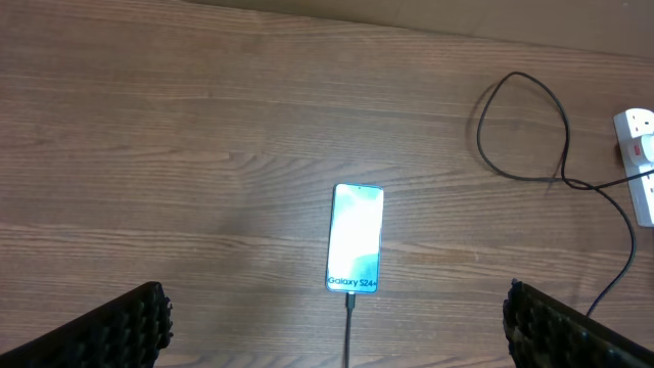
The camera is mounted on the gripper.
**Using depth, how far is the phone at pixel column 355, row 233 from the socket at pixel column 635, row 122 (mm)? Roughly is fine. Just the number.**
541

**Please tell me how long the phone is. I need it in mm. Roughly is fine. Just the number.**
157

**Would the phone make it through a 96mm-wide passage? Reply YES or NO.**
YES

